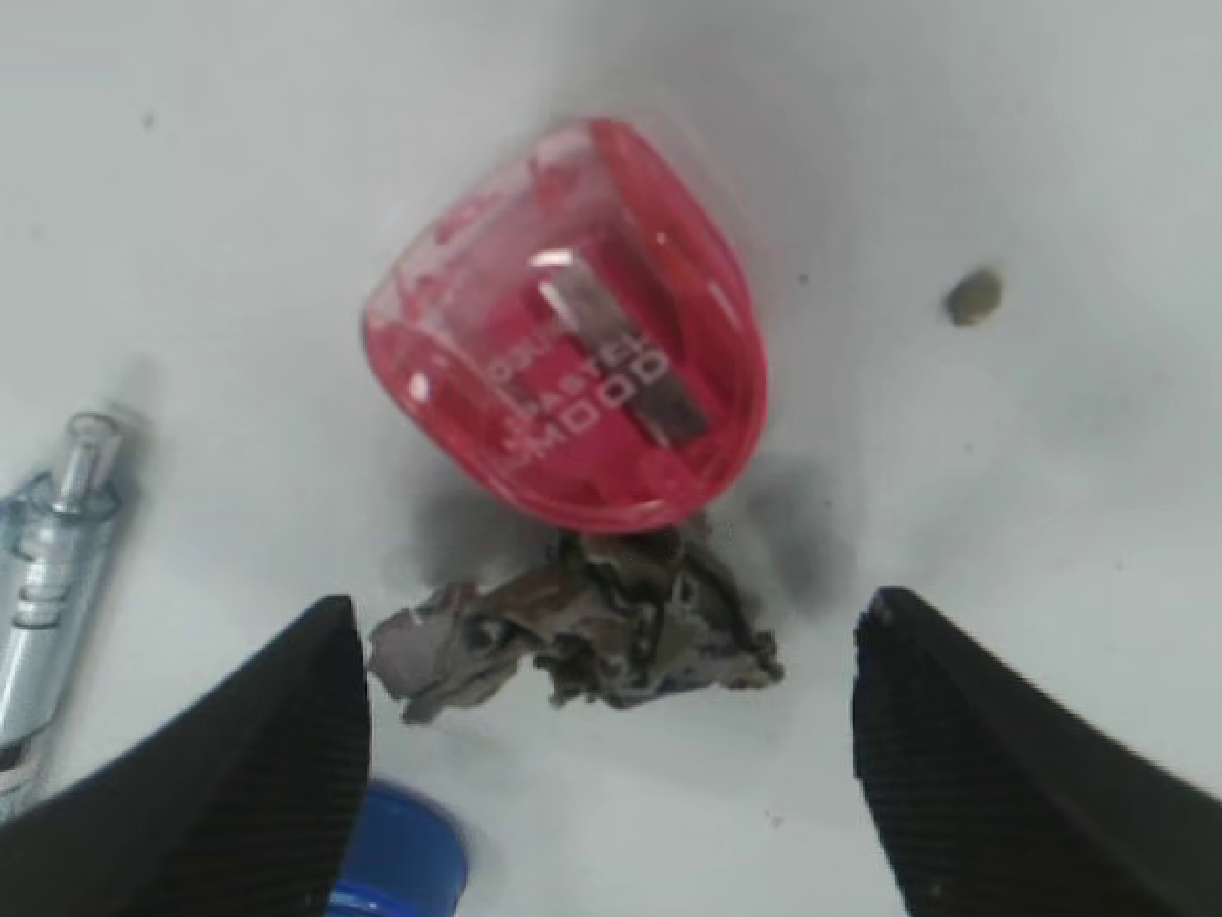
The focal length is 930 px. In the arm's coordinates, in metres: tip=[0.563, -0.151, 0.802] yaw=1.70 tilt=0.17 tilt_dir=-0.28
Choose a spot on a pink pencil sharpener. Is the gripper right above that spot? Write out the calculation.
Pink pencil sharpener: at (562, 329)
Going straight down, the gripper lands at: (605, 618)
Gap right in the image ≈ -0.004 m
Gap up in the image ≈ 0.044 m
Image right, in the arm's axes = (cos(yaw), sin(yaw)) = (cos(1.70), sin(1.70)) = (-0.129, 0.992)
Image up, in the arm's axes = (-sin(yaw), cos(yaw)) = (-0.992, -0.129)
Move = gap right × image right + gap up × image up = -0.004 × (-0.129, 0.992) + 0.044 × (-0.992, -0.129) = (-0.043, -0.010) m
Goal = tip + move = (0.563, -0.151) + (-0.043, -0.010) = (0.520, -0.161) m
Length of the move = √((-0.043)² + (-0.010)²) = 0.044 m
Lined up (within 0.02 m)? 0.044 ≥ 0.02, so no
